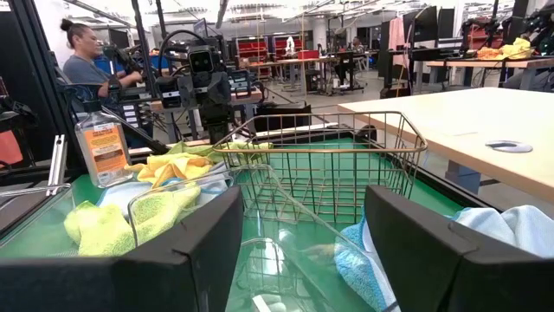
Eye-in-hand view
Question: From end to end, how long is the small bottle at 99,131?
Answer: 18.3 cm.

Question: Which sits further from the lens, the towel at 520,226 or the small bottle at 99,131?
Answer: Probably the small bottle.

